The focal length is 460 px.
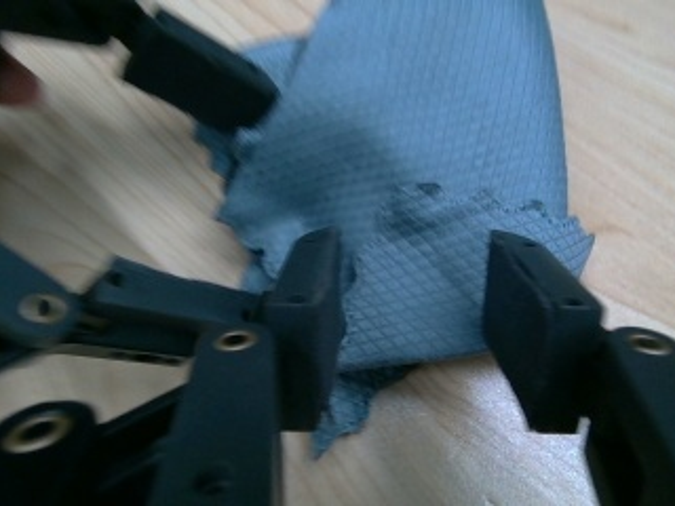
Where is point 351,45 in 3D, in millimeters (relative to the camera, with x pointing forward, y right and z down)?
(125, 4, -57)

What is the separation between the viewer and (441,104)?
122 millimetres

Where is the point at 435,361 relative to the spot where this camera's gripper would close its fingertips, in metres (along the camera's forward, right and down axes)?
(0.006, 0.007, 0.022)

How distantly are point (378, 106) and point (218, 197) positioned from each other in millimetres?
57

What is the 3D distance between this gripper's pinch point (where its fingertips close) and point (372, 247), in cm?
1.4

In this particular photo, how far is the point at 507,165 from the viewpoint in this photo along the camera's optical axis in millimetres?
120

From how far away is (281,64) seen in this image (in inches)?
6.03

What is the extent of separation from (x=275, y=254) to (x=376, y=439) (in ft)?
0.168

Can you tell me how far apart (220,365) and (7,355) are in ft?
0.134

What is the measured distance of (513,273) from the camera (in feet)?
0.256

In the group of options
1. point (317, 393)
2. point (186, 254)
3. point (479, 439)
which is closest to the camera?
point (317, 393)

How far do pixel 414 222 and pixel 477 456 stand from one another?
0.059 meters

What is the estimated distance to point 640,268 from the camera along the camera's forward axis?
0.130m

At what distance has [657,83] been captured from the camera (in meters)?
0.170

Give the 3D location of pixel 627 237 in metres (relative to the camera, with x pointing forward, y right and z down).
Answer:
(0.136, 0.091, -0.005)

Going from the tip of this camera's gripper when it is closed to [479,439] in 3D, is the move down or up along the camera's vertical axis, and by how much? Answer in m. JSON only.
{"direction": "down", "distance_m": 0.039}

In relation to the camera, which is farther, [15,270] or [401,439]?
[401,439]

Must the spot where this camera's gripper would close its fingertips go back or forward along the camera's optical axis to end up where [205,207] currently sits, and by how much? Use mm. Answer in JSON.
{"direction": "forward", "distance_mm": 32}

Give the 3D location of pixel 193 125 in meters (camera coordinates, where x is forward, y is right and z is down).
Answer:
(0.157, -0.048, -0.043)

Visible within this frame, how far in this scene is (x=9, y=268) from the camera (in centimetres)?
8.0

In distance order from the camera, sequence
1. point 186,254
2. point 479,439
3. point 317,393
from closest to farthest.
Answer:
point 317,393
point 479,439
point 186,254

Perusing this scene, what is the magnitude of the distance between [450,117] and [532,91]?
2.6 cm

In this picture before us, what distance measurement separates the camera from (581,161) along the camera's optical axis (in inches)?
5.93

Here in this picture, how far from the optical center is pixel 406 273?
112 mm

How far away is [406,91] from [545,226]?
0.051 meters

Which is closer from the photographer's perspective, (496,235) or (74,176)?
(496,235)

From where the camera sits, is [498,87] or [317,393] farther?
[498,87]
